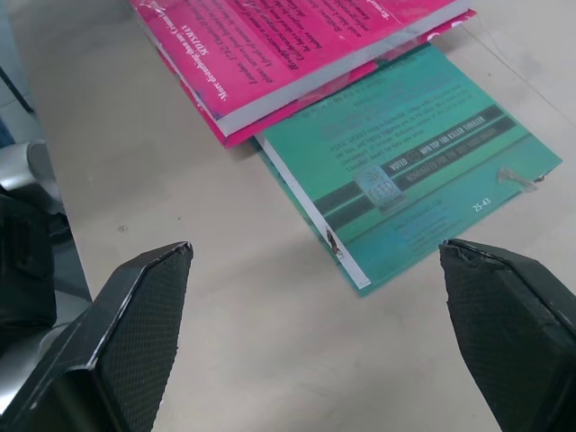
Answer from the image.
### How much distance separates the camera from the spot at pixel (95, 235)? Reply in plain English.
Looks like 0.238 m.

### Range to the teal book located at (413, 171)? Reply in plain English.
I'd estimate 0.225 m.

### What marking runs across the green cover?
Dark bands with pale lettering

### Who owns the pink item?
The photo doesn't show who owns it, so I can't tell.

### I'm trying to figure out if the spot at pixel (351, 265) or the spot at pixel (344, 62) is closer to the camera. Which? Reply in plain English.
Going with the spot at pixel (351, 265).

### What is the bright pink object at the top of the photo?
It is a book with printed text on its cover.

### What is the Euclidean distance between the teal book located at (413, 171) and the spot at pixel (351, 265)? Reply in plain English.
Best guess: 0.074 m.

